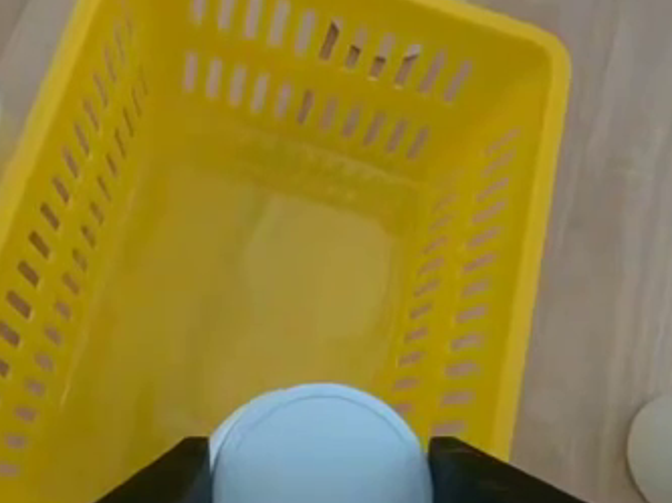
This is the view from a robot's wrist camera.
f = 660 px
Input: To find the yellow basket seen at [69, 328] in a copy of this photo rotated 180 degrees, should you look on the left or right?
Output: Right.
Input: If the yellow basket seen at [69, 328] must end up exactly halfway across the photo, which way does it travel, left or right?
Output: Right.
